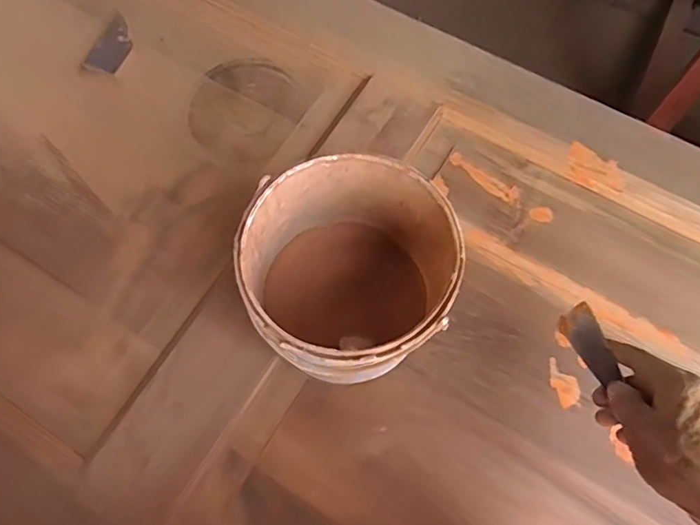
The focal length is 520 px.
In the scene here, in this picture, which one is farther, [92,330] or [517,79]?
[517,79]

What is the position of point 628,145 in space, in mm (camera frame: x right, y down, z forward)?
(345, -146, 644)

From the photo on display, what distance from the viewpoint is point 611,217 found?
63.4 cm

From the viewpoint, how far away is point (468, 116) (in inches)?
26.65

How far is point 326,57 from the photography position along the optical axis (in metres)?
0.717

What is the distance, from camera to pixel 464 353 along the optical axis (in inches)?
22.23

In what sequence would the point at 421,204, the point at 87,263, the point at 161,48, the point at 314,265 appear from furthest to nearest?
1. the point at 161,48
2. the point at 87,263
3. the point at 314,265
4. the point at 421,204

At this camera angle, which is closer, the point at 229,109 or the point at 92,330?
the point at 92,330

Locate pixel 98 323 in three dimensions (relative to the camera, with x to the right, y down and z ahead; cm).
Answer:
(-29.1, 7.1, 59.8)

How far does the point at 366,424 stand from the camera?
0.554 meters

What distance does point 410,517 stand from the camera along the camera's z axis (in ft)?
1.737

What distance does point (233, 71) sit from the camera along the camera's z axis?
0.720 metres

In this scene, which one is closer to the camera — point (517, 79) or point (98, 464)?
point (98, 464)

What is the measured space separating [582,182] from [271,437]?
481 millimetres

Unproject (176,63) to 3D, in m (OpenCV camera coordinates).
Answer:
(-0.353, -0.404, 1.048)

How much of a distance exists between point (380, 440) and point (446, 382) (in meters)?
0.094

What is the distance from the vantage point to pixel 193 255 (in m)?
0.617

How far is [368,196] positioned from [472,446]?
11.16 inches

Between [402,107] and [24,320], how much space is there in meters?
0.534

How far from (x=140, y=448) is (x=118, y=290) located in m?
0.186

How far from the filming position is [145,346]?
1.916ft

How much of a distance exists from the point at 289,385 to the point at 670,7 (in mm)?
1866

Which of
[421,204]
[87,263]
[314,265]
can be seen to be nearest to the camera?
[421,204]
